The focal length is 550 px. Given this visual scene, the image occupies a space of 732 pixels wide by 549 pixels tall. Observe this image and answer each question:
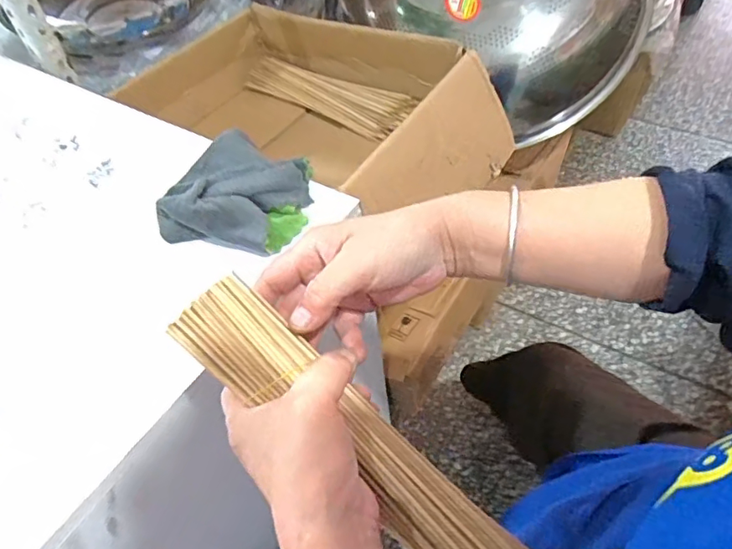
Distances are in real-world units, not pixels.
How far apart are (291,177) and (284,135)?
363 millimetres

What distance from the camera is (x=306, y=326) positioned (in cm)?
32.2

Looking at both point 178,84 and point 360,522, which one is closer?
point 360,522

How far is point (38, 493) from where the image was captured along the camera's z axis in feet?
1.246

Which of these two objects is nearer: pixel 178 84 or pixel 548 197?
pixel 548 197

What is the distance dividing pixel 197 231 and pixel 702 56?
1.924 m

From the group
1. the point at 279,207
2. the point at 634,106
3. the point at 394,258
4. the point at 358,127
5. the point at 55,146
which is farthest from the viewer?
the point at 634,106

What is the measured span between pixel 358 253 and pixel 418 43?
1.713 feet

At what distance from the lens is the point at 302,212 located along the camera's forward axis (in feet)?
1.686

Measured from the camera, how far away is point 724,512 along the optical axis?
0.201 metres

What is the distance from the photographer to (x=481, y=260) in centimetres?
35.1

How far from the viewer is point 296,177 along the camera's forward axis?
52.1 cm

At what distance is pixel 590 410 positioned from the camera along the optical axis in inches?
24.69

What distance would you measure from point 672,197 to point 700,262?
0.042m

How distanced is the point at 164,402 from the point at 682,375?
105.0cm

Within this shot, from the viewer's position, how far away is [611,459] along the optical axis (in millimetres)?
517

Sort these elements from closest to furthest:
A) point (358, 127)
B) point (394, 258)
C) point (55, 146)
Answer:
point (394, 258), point (55, 146), point (358, 127)

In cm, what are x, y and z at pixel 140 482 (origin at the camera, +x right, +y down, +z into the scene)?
(-16.6, 15.3, 40.6)

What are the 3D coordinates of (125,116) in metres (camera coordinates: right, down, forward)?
(-0.283, -0.185, 0.648)

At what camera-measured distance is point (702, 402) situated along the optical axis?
109.1 centimetres

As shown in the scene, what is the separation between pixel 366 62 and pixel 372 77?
2.4 cm

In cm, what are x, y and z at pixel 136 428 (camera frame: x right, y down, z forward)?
(-16.8, 11.2, 40.3)

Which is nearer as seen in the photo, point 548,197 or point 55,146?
point 548,197
